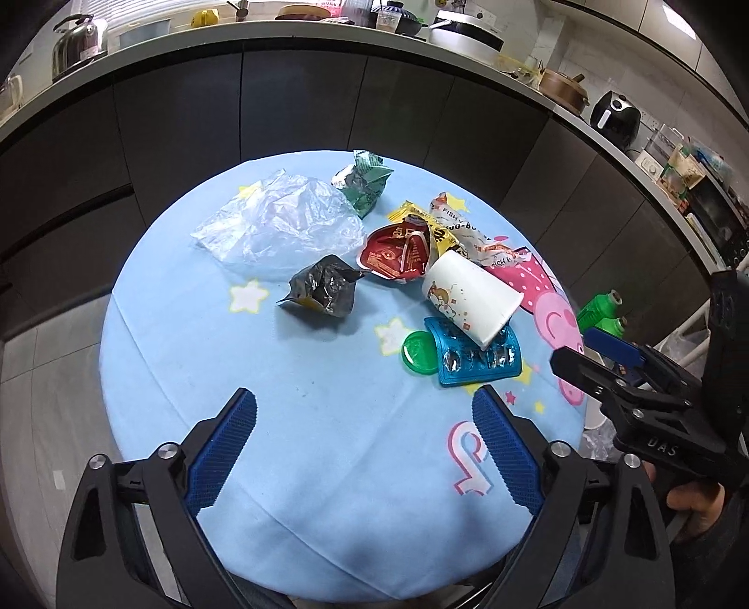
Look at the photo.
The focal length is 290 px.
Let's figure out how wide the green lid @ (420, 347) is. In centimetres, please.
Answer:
Around 3 cm across.
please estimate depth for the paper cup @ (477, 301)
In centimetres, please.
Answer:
Somewhere near 22 cm.
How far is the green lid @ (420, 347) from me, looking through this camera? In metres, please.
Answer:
It's roughly 0.24 m from the lens.
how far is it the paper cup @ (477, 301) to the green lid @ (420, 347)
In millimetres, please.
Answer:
I'd say 62 mm.
